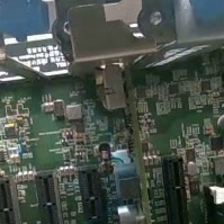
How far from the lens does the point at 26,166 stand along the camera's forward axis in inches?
8.46

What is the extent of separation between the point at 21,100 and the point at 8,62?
0.096m

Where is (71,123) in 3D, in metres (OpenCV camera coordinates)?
(-0.020, 0.006, 0.216)

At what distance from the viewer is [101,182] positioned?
0.708 feet

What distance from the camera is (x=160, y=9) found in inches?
4.21

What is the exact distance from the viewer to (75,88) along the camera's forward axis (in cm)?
21.5

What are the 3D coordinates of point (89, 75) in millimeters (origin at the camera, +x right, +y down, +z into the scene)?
(-11, -17, 215)

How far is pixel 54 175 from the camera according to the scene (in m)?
0.213

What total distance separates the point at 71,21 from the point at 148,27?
1.8cm

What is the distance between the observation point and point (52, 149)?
21.5 centimetres

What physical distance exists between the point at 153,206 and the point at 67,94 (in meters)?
0.069

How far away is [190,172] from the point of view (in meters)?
0.217

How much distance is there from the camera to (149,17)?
107 mm

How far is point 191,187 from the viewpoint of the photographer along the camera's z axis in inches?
8.57

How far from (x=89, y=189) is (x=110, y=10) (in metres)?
0.121

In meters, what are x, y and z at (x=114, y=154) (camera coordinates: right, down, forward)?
(0.001, 0.019, 0.192)
